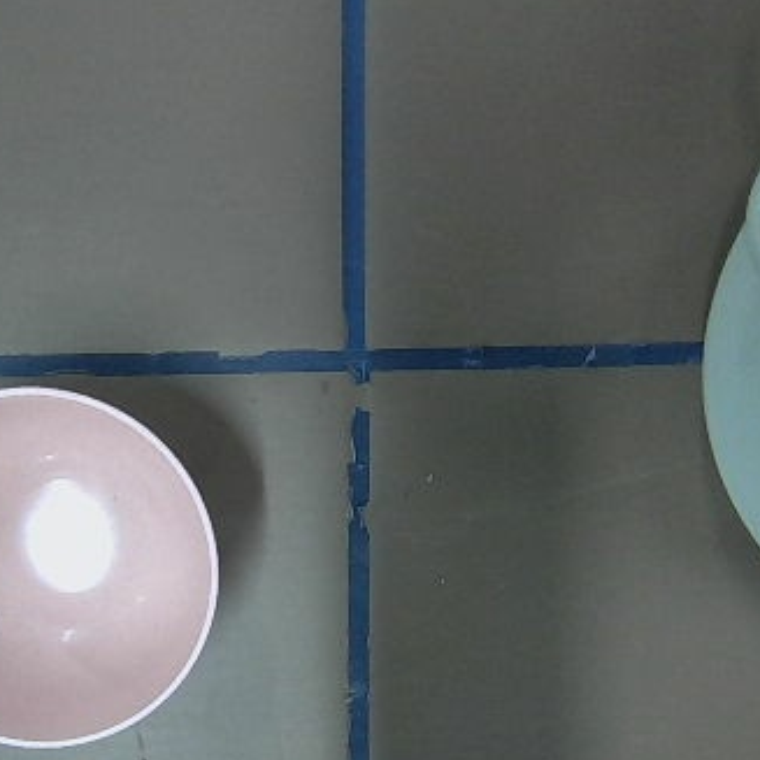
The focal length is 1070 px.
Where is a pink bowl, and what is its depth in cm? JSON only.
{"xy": [36, 563], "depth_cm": 49.8}
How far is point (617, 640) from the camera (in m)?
0.502
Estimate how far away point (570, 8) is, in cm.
46.1
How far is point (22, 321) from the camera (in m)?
0.490
